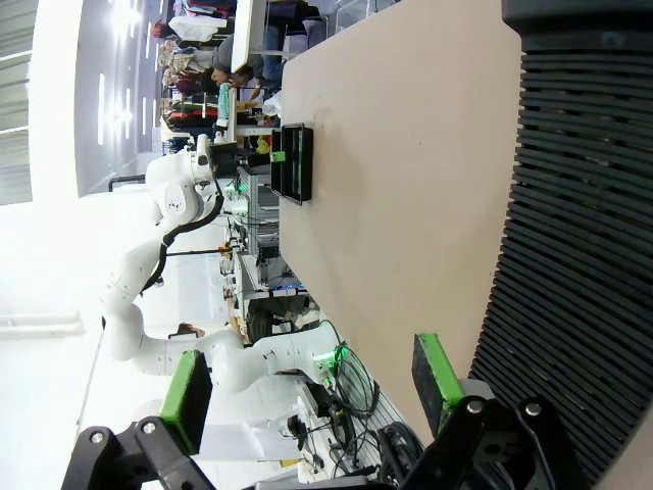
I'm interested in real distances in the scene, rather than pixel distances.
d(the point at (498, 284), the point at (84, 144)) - 4.8 m.
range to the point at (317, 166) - 0.8 m.
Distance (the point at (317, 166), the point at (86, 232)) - 4.0 m.
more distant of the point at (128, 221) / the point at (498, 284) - The point at (128, 221).
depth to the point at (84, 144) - 3.7 m.
